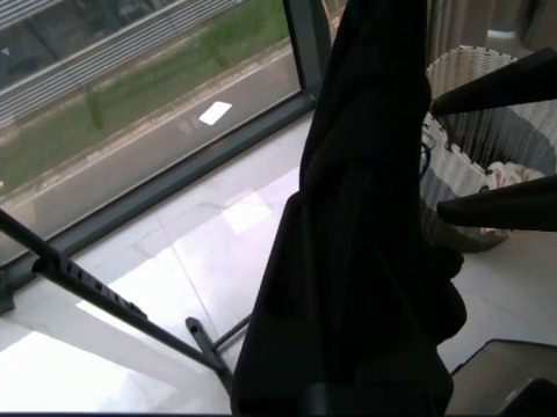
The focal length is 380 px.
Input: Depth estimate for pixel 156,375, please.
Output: Roughly 1.12 m from the viewpoint.
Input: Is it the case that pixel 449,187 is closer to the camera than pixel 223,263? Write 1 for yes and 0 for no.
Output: 1
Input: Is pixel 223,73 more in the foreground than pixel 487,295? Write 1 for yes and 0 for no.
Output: 0
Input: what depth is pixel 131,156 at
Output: That's 1.39 m.
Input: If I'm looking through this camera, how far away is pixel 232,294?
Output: The camera is 1.22 m from pixel 232,294.
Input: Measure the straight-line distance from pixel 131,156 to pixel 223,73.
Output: Best guess: 0.45 m.
